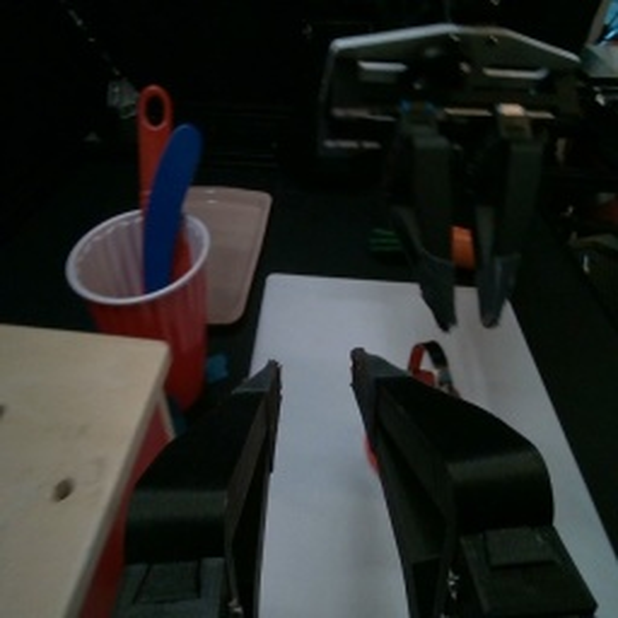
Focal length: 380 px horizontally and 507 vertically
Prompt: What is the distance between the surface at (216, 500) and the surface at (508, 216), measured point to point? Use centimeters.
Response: 18.7 centimeters

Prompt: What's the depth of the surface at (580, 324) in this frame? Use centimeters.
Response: 37.1 centimeters

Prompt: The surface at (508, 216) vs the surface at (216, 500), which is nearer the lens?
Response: the surface at (216, 500)

